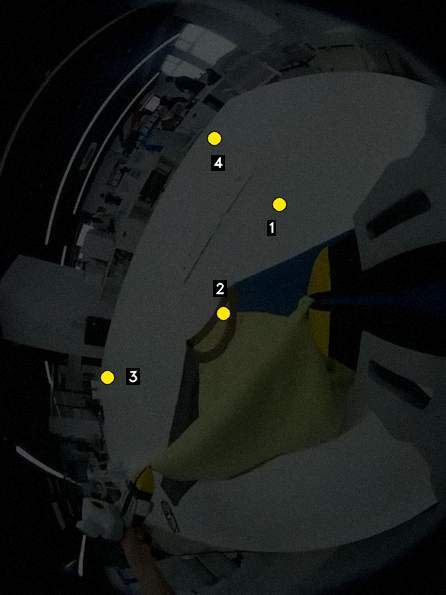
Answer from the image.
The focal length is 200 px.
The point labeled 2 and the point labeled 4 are 64.2 centimetres apart.
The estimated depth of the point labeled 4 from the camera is 52.7 centimetres.
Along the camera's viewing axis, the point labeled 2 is 30.3 centimetres out.
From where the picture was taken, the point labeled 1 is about 26.2 centimetres away.
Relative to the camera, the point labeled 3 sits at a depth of 100.4 centimetres.
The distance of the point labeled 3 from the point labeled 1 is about 126.5 centimetres.
